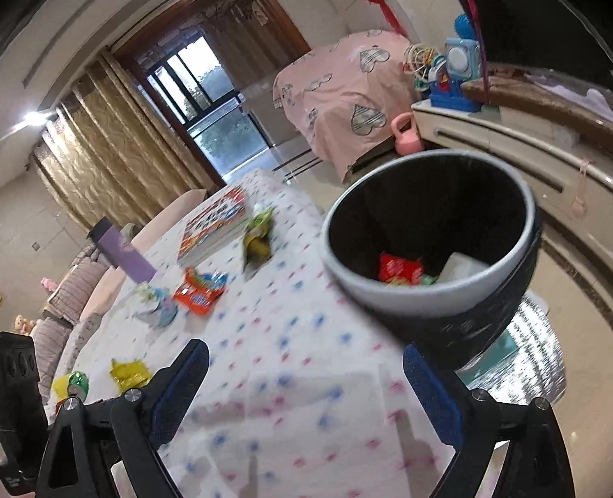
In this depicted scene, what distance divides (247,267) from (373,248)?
0.545 feet

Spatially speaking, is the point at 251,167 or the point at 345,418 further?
the point at 251,167

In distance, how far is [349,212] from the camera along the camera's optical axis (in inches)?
11.18

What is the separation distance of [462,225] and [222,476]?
359mm

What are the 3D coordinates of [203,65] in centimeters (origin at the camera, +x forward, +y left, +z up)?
(271.5, 144.8, 267.9)

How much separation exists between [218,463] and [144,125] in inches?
97.18

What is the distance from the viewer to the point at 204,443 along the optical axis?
158mm

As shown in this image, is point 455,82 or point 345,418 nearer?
point 345,418

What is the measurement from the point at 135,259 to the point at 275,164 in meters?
2.49

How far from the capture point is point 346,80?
1.26m

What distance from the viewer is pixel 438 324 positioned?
150 mm

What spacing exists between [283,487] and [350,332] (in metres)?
0.13

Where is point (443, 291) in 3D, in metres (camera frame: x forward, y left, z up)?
(0.136, -0.083, -0.024)

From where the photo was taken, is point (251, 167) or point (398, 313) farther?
point (251, 167)

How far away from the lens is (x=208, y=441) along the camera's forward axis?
0.16 meters

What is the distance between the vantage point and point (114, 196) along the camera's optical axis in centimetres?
200.5

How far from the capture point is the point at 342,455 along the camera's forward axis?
0.12 meters

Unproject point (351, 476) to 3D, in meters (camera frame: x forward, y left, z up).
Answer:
(0.102, -0.028, -0.132)

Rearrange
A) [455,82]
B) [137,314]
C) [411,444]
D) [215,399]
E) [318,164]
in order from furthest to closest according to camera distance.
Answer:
[318,164]
[455,82]
[137,314]
[215,399]
[411,444]

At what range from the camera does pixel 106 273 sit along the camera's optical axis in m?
1.80

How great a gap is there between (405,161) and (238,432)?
326mm

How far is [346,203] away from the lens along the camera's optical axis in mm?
282

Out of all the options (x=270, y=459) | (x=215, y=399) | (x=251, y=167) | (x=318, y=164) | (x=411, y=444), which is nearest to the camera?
(x=411, y=444)
